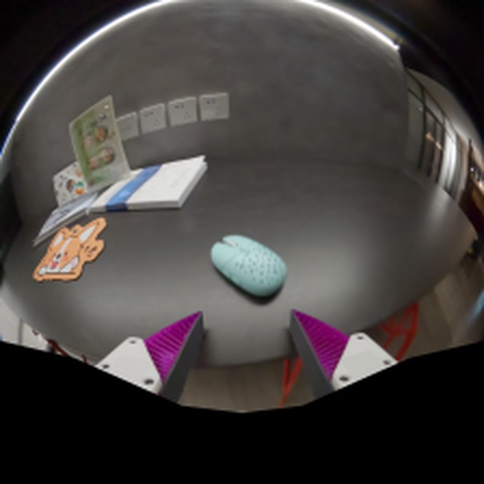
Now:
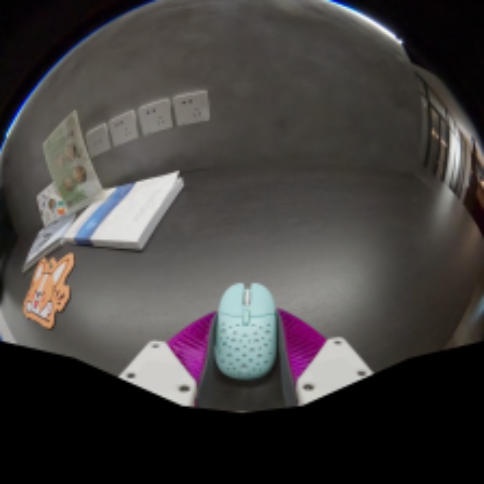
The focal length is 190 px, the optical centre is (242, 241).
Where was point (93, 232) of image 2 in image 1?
[129, 197]
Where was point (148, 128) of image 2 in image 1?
[175, 120]
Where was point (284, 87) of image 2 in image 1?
[288, 94]
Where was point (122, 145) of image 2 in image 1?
[150, 133]
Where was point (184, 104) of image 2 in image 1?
[208, 104]
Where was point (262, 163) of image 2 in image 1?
[269, 155]
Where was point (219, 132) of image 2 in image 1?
[235, 128]
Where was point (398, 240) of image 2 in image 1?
[380, 208]
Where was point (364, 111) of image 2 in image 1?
[354, 114]
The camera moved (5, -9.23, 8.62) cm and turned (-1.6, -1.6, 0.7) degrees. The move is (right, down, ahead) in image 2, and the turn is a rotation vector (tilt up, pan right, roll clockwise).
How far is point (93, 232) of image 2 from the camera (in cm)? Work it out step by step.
Match in image 1: (129, 197)
Lens distortion: too large to triangulate
Depth by eye ≈ 30.5 cm
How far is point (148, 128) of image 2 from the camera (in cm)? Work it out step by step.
Match in image 1: (175, 120)
Lens distortion: too large to triangulate
Depth by eye ≈ 39.7 cm
